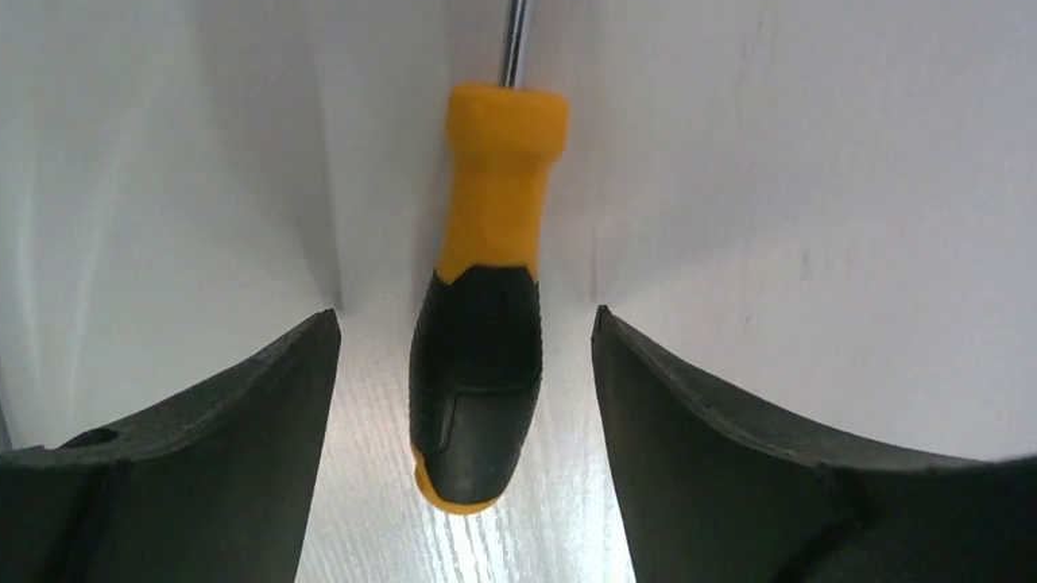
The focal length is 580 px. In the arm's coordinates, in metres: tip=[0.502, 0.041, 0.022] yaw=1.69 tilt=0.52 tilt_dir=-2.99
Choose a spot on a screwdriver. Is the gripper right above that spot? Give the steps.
Screwdriver: pixel (482, 313)
Where the gripper would land: (463, 325)
Gap right in the image ≈ 0.004 m
Gap up in the image ≈ 0.013 m
Image right, in the arm's axes = (cos(yaw), sin(yaw)) = (cos(1.69), sin(1.69)) = (-0.119, 0.993)
Image up, in the arm's axes = (-sin(yaw), cos(yaw)) = (-0.993, -0.119)
Move = gap right × image right + gap up × image up = 0.004 × (-0.119, 0.993) + 0.013 × (-0.993, -0.119) = (-0.013, 0.002) m
New position = tip + move = (0.502, 0.041) + (-0.013, 0.002) = (0.489, 0.043) m
Distance to move = √((-0.013)² + 0.002²) = 0.013 m
Lined up (within 0.02 m)? 0.013 < 0.02, so yes
